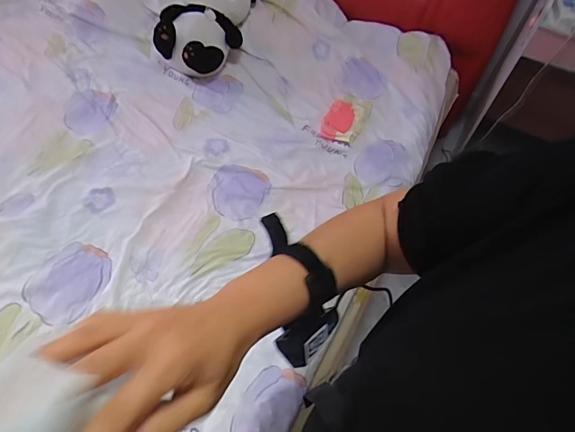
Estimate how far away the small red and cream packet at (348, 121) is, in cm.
125.7
